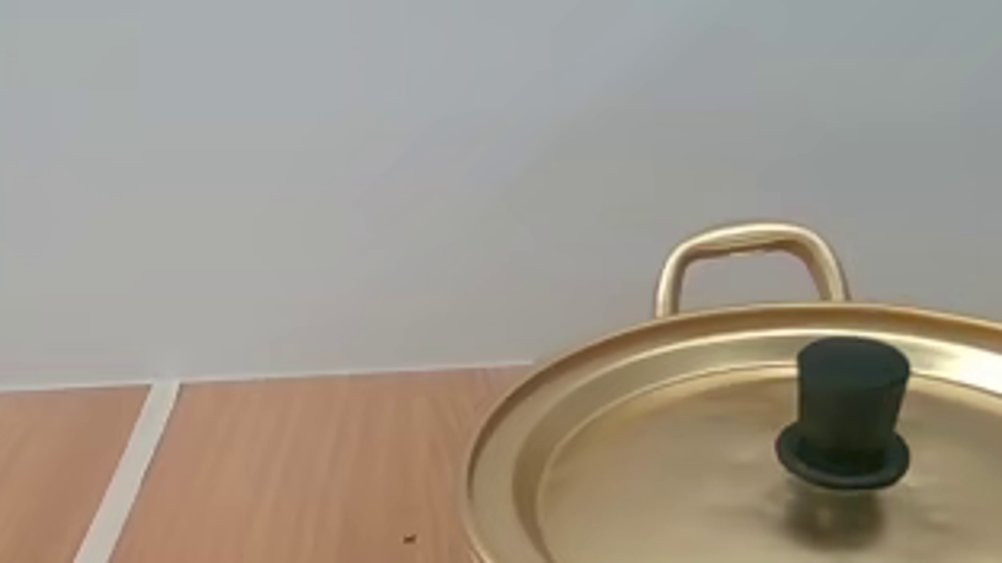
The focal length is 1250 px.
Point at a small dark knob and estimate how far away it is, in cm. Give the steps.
Pixel: (846, 446)
Endpoints: (841, 337), (841, 487)
Apparent size = 487 - 337 = 150 px
True size ≈ 3.3 cm
Distance = focal length * true size / apparent size = 1250 * 3.3 / 150 = 27.5 cm
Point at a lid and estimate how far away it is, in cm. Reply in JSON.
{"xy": [939, 503], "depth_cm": 25.9}
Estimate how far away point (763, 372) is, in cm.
33.0
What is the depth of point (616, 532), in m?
0.27
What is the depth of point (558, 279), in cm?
47.4
